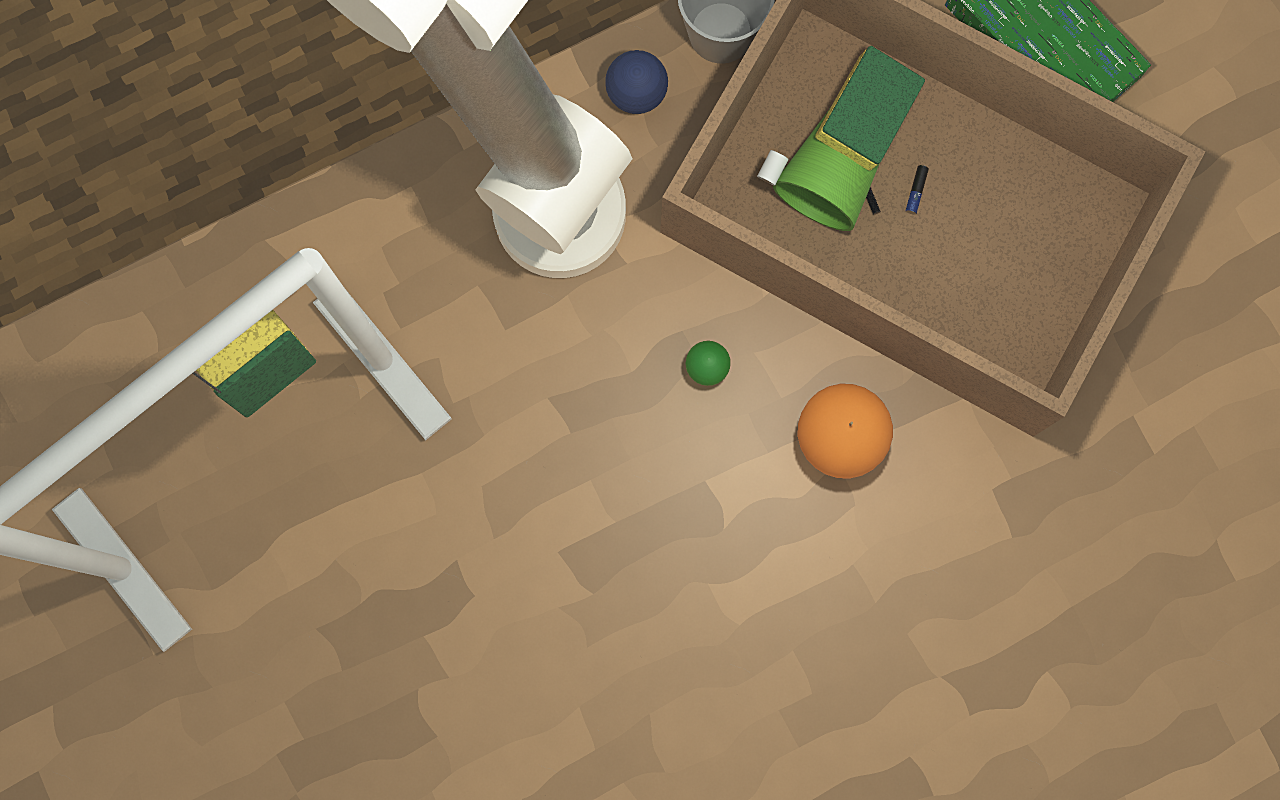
In the actual world, the sponge at x=870, y=108 is how far from the ball at x=636, y=82, in feet?
0.7 feet
distance camera the cup at x=723, y=25
Use feet.
5.5 feet
Estimate the camera's range to the sponge at x=870, y=108. Use feet.
5.1 feet
